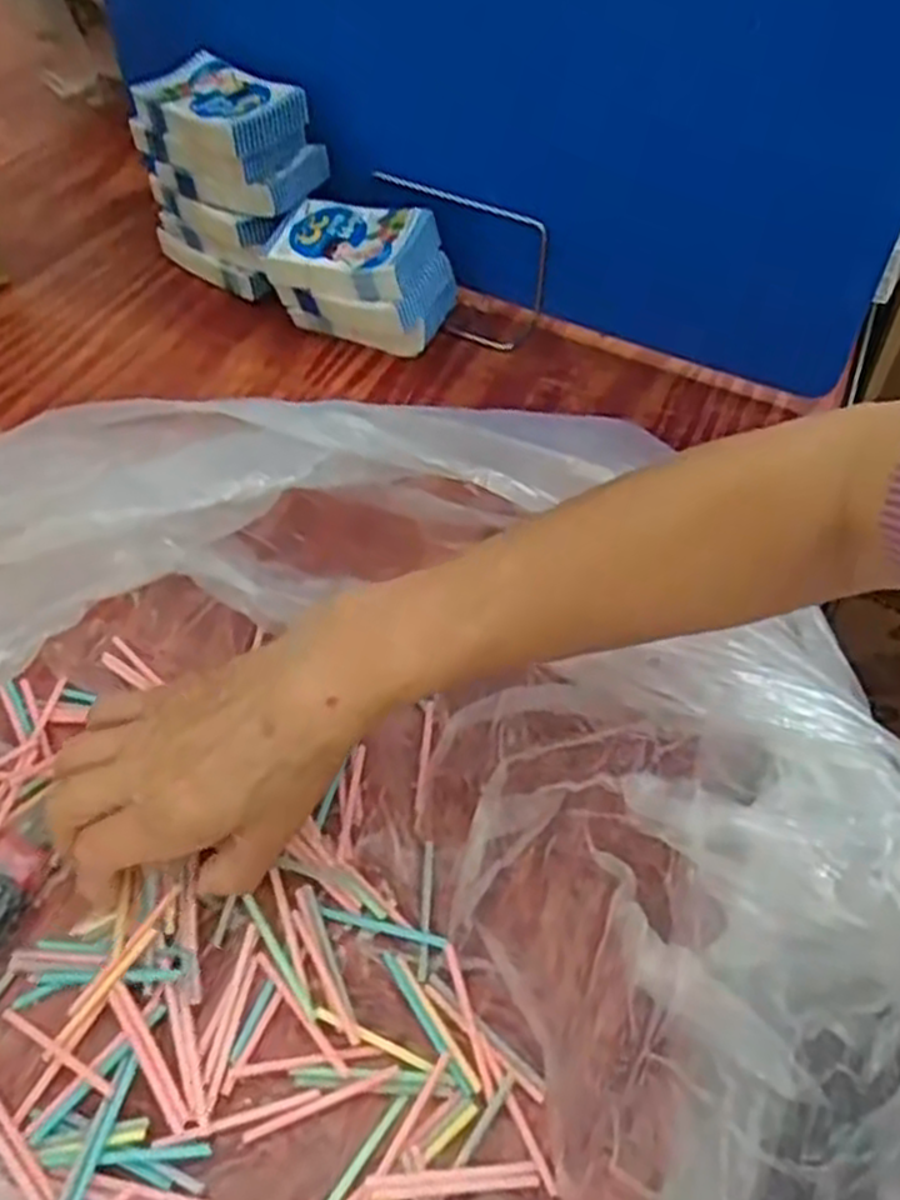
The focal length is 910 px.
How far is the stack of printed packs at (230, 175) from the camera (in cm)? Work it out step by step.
Endpoints: (220, 58), (220, 289)
Real size ≈ 17.2 cm
Size in the image = 289 - 58 = 231 px
Depth = focal length · real size / size in the image = 910 · 17.2 / 231 = 67.8 cm
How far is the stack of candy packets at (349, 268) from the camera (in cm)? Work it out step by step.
Endpoints: (267, 278), (454, 278)
Real size ≈ 13.4 cm
Size in the image = 454 - 267 = 187 px
Depth = focal length · real size / size in the image = 910 · 13.4 / 187 = 65.2 cm
